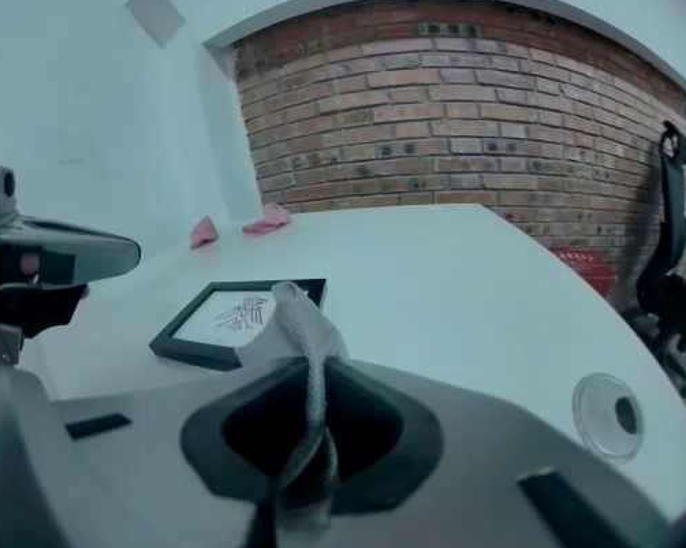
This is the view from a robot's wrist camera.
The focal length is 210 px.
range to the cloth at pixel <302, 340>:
0.103 meters.
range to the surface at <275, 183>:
0.722 meters.
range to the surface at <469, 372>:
0.117 meters.
